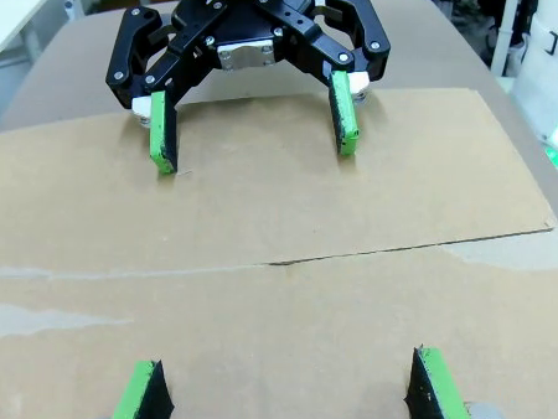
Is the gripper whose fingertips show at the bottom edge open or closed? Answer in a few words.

It is open.

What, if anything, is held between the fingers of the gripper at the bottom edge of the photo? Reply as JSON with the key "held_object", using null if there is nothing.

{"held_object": null}

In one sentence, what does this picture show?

A black robotic gripper with green-padded fingers is seen over a surface covered with brown cardboard, with the green-and-black fingertips of another gripper at the bottom edge.

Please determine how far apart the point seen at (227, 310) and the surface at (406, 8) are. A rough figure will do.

It comes to 0.60 m.

